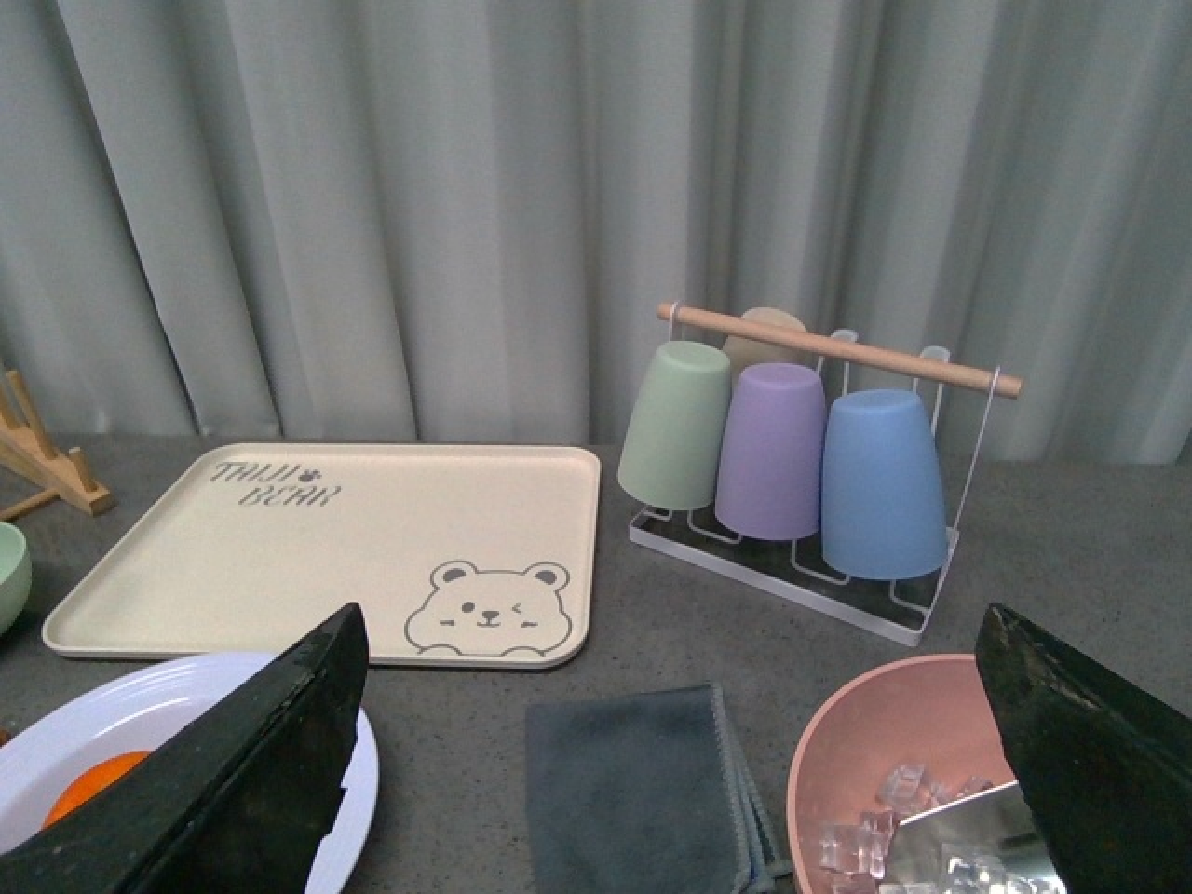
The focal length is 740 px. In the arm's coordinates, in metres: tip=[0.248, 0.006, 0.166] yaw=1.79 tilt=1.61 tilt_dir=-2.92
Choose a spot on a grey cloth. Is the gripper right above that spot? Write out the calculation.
Grey cloth: at (643, 801)
Spot straight below the gripper: below the image
Gap right in the image ≈ 0.007 m
Gap up in the image ≈ 0.181 m
Image right, in the arm's axes = (cos(yaw), sin(yaw)) = (cos(1.79), sin(1.79)) = (-0.217, 0.976)
Image up, in the arm's axes = (-sin(yaw), cos(yaw)) = (-0.976, -0.217)
Move = gap right × image right + gap up × image up = 0.007 × (-0.217, 0.976) + 0.181 × (-0.976, -0.217) = (-0.178, -0.032) m
New position = tip + move = (0.248, 0.006) + (-0.178, -0.032) = (0.070, -0.026) m
Length of the move = √((-0.178)² + (-0.032)²) = 0.181 m
Lined up (within 0.02 m)? 0.181 ≥ 0.02, so no
